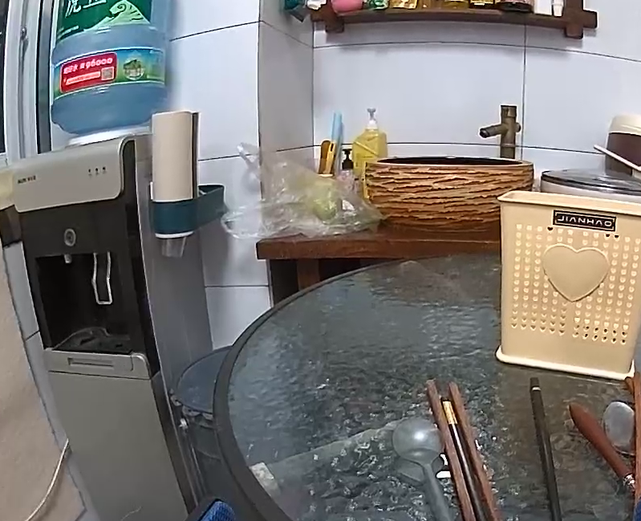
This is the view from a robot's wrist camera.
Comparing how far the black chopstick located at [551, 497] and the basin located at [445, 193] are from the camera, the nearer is the black chopstick.
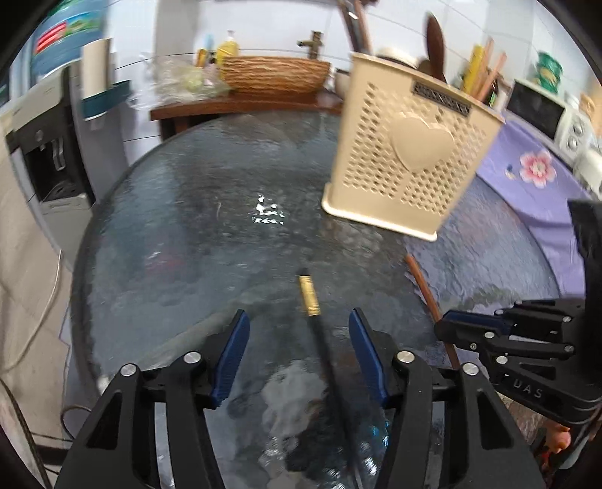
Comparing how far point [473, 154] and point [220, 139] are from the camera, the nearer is point [473, 154].
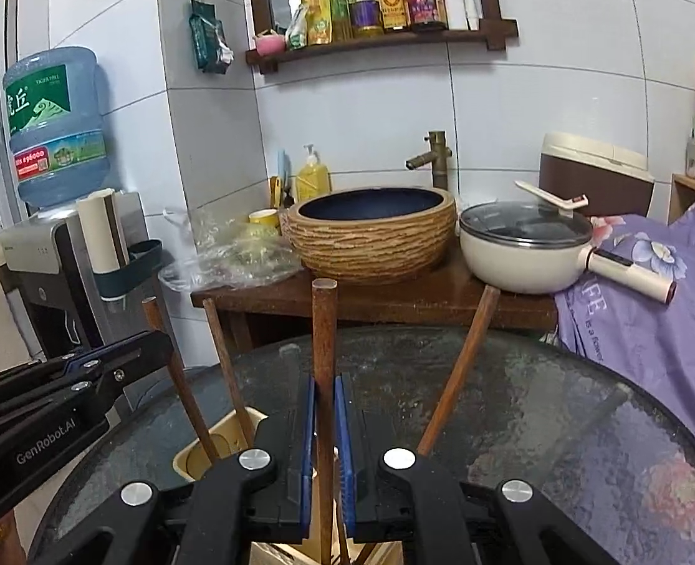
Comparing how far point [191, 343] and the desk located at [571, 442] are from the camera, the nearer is the desk located at [571, 442].
